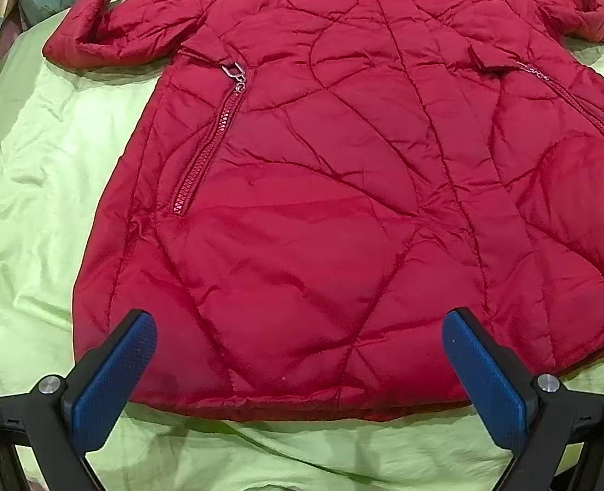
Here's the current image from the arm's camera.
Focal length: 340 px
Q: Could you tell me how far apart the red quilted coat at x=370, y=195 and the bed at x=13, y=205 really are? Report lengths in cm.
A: 36.0
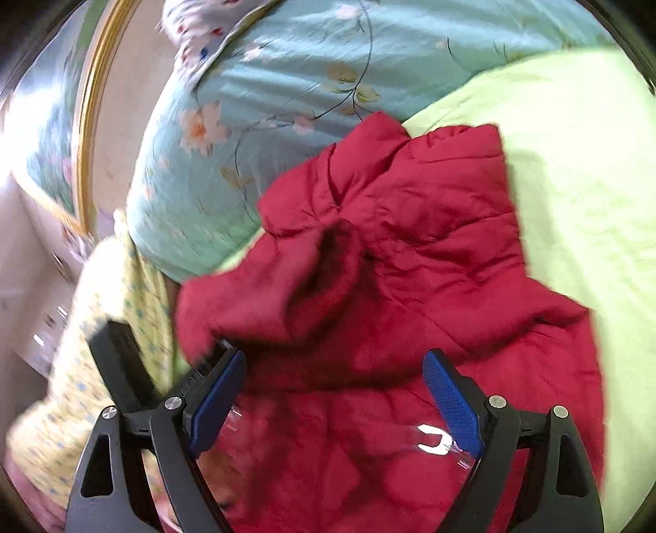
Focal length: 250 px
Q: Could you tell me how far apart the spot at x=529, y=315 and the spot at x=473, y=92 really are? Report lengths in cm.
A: 30.0
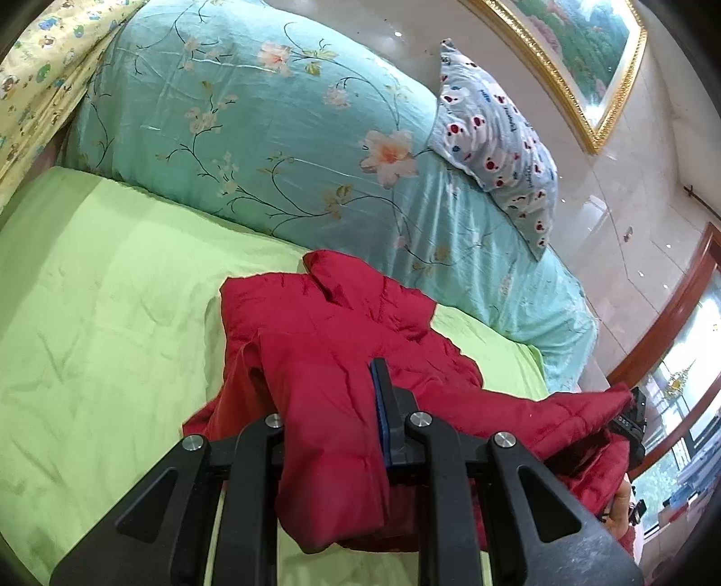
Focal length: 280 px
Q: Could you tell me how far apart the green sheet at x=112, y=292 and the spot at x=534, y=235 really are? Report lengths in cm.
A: 93.3
